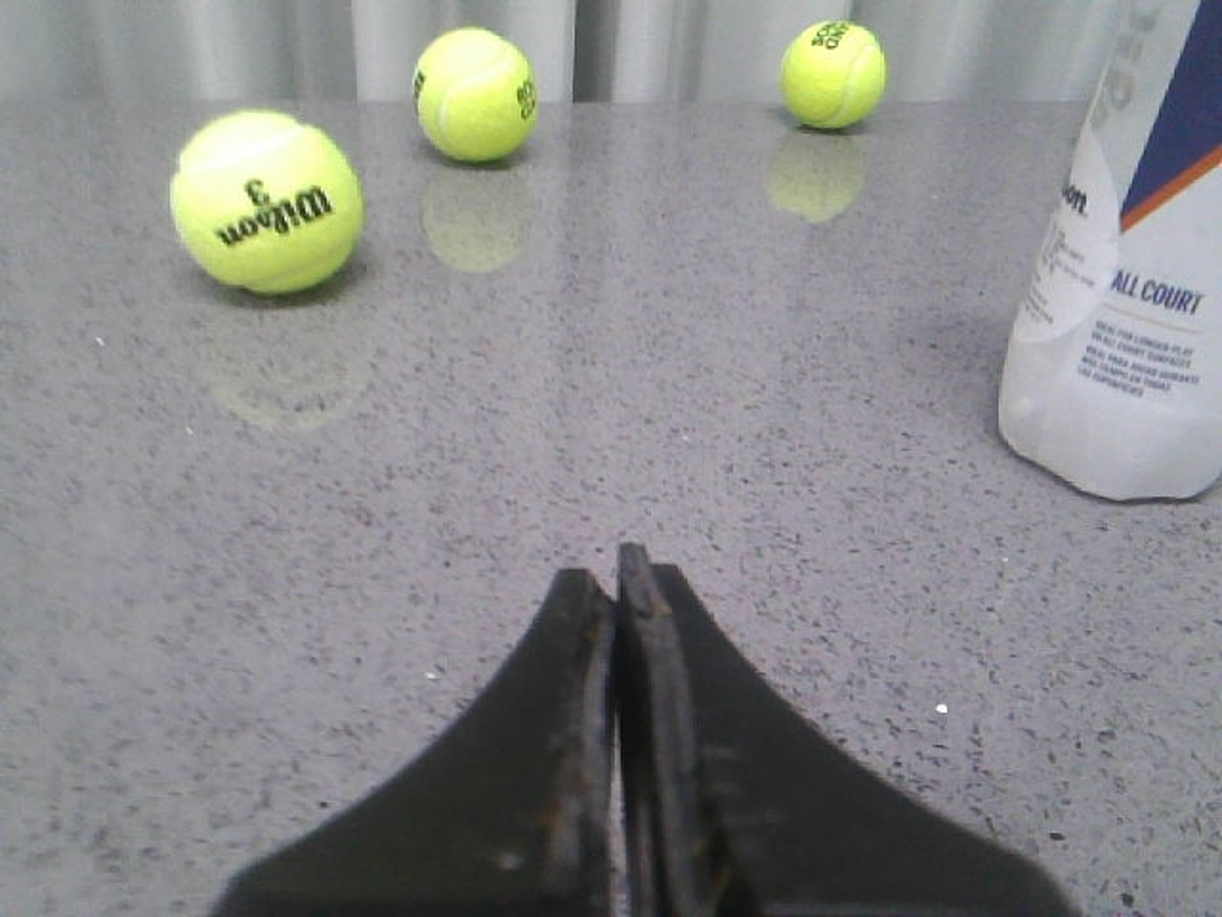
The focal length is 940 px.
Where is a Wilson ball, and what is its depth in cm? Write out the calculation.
Pixel: (833, 67)
Edge pixels: (781, 74), (884, 74)
Size in the image = 884 - 781 = 103 px
Real size ≈ 6.2 cm
Distance = focal length · real size / size in the image = 940 · 6.2 / 103 = 56.6 cm
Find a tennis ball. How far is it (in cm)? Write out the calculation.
Pixel: (264, 191)
Edge pixels: (267, 111), (267, 293)
Size in the image = 293 - 111 = 182 px
Real size ≈ 6.5 cm
Distance = focal length · real size / size in the image = 940 · 6.5 / 182 = 33.6 cm
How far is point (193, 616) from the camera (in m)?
0.227
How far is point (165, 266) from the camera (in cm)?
38.9
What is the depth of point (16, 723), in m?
0.198
